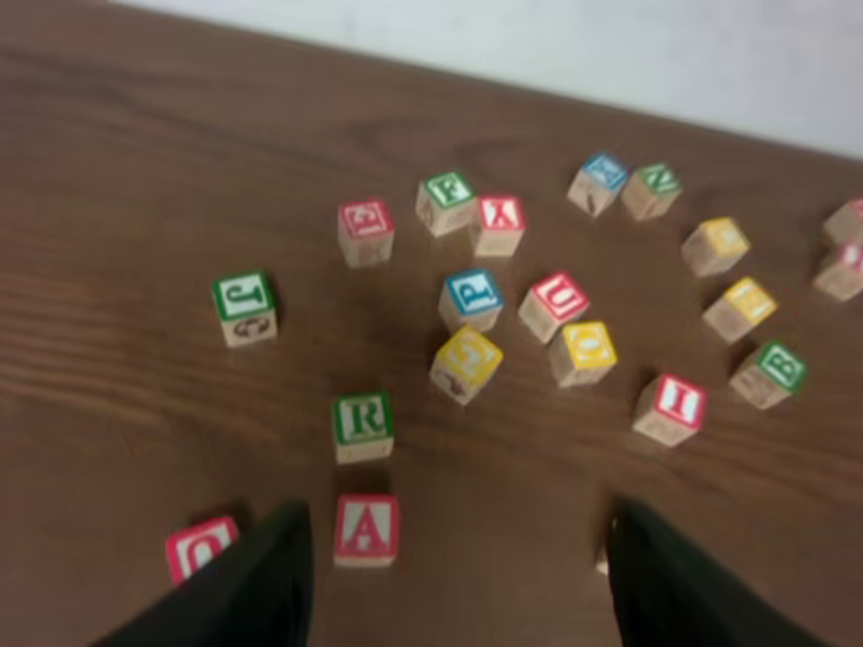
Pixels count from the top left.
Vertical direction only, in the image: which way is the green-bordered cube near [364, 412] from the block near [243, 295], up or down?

down

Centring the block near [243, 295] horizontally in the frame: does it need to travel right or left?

right

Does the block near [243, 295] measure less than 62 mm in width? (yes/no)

Yes

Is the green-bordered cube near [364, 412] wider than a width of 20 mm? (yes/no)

Yes

